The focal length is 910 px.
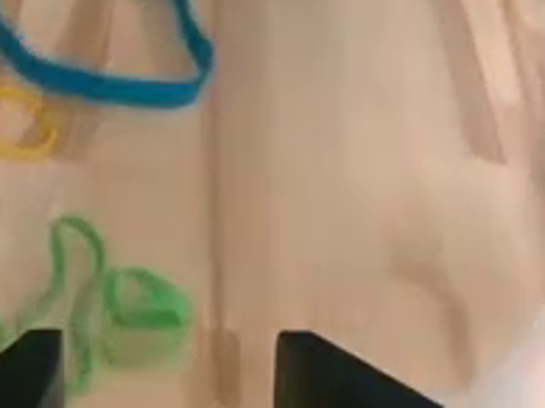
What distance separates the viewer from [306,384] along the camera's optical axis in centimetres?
9.8

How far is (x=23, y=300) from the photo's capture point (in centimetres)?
32.4

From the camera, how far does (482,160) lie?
50.0cm

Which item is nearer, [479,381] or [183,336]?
[183,336]

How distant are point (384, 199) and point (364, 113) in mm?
58

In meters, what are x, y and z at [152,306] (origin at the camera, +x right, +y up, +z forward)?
(-0.047, -0.039, 0.347)

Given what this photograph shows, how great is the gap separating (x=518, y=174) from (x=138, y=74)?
0.690ft

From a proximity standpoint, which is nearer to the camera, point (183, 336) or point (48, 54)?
point (183, 336)

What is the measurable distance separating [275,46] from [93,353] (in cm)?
22.1

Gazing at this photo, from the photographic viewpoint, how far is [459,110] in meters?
0.521

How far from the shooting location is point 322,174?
440 millimetres

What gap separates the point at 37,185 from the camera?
14.13 inches

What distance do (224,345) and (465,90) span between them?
250 mm

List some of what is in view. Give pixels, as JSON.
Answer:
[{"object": "green bands", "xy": [76, 347]}]

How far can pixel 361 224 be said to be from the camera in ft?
1.407

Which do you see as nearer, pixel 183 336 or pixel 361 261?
pixel 183 336

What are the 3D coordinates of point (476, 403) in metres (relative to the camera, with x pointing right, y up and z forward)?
(0.081, -0.082, 0.392)

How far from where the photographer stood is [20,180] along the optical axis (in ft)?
1.172
